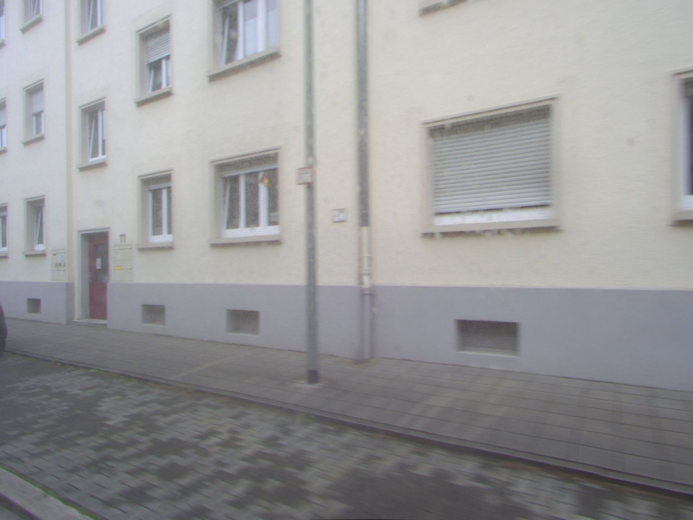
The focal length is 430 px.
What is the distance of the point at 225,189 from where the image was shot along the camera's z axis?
8.51 m

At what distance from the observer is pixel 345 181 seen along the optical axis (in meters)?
6.61

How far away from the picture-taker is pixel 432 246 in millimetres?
6024

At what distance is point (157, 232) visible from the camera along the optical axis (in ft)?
31.8

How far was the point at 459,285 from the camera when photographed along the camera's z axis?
5.81 metres

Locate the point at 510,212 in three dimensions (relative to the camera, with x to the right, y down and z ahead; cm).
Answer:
(222, -61, 565)

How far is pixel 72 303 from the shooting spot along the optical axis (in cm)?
1127

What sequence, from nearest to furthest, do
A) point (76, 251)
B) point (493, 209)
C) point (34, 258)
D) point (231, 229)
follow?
point (493, 209), point (231, 229), point (76, 251), point (34, 258)

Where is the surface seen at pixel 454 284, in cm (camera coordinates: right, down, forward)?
(150, 32, 585)

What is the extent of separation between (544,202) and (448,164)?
4.64 feet

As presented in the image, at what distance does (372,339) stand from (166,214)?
5.65 m

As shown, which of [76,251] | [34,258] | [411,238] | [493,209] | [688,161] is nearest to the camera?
[688,161]

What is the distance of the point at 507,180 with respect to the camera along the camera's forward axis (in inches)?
220

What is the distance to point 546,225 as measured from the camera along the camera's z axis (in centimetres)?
513

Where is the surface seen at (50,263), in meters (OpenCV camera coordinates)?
(-8.03, 0.09, 11.85)

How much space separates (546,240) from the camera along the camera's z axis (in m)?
5.22

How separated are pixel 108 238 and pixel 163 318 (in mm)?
3050

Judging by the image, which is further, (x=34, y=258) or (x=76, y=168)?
(x=34, y=258)

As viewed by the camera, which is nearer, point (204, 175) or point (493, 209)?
point (493, 209)

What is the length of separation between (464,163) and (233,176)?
445 centimetres

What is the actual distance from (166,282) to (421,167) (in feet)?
19.4

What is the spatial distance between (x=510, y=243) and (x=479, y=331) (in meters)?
1.25

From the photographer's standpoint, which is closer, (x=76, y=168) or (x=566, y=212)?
(x=566, y=212)
